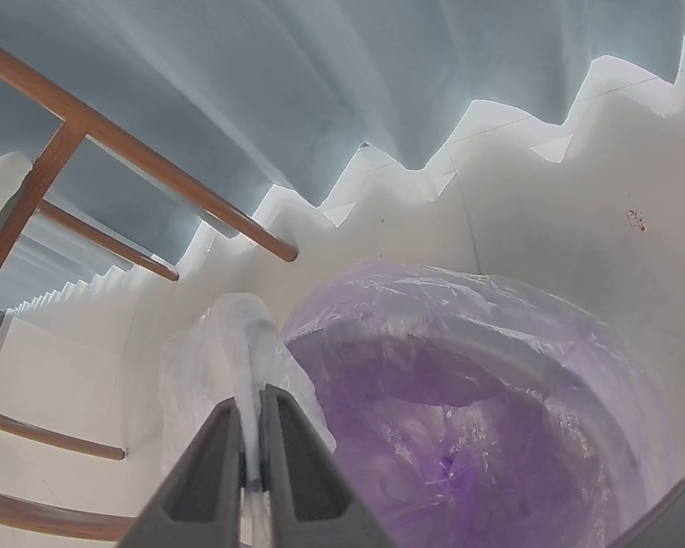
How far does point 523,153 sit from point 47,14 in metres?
0.709

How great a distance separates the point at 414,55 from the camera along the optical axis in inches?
12.87

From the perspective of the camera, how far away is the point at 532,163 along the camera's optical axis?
412 mm

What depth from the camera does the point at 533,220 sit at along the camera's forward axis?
1.260 feet

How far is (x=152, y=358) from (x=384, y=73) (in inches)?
28.09

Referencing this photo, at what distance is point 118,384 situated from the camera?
64.4 cm

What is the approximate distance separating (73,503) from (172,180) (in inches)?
34.88

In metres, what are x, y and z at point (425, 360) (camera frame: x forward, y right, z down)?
(0.141, 0.038, 0.038)

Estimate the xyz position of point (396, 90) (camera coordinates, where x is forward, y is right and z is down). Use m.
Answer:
(0.340, 0.072, -0.210)

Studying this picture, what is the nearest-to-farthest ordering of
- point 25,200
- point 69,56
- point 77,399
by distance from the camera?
point 25,200, point 69,56, point 77,399

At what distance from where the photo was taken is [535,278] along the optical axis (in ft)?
1.180

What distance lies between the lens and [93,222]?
50.9cm

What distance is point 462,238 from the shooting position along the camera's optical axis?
1.399ft

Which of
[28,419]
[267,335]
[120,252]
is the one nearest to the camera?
[267,335]

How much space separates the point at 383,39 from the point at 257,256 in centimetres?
44.1

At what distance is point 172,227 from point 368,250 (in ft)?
1.475

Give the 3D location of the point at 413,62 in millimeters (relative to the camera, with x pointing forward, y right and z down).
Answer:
(331, 96, -243)

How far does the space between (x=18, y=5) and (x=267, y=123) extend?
0.410 meters

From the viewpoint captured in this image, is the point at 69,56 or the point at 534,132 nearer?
the point at 69,56

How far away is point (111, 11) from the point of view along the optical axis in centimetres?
20.2

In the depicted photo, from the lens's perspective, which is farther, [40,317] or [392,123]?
[40,317]

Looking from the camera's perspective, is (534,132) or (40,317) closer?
(534,132)

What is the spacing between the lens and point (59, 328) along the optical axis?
1.002m
